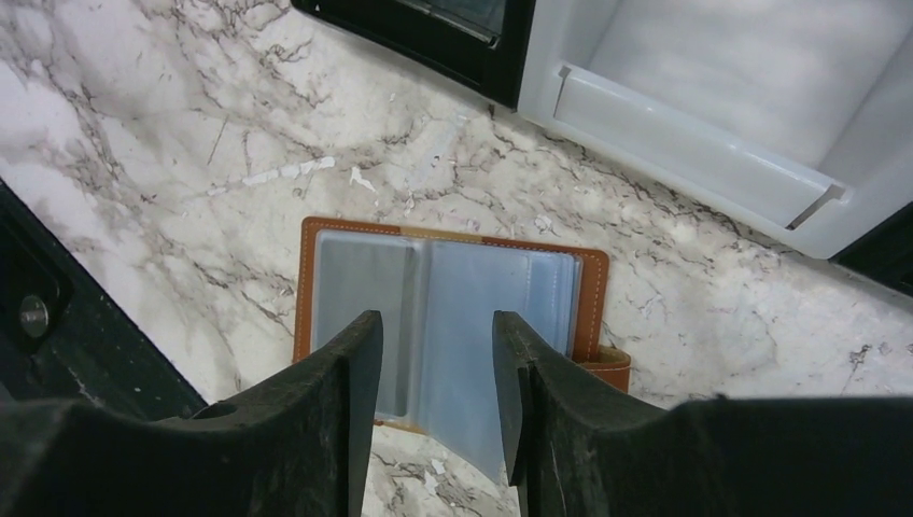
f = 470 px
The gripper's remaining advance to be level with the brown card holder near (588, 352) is 1.9cm.
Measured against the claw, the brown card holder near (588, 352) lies right.
